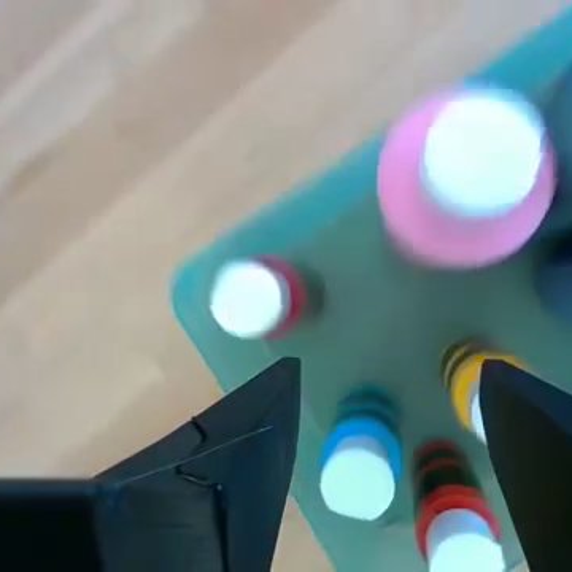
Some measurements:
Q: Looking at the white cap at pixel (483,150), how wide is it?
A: Roughly 2.7 centimetres.
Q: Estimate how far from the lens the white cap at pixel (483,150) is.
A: About 11.7 centimetres from the camera.
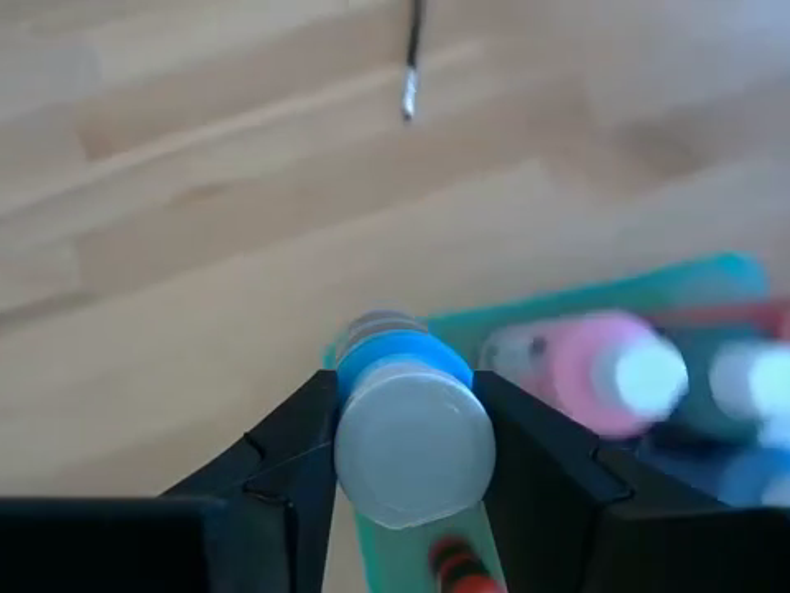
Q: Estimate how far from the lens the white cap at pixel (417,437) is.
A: About 8.8 centimetres from the camera.
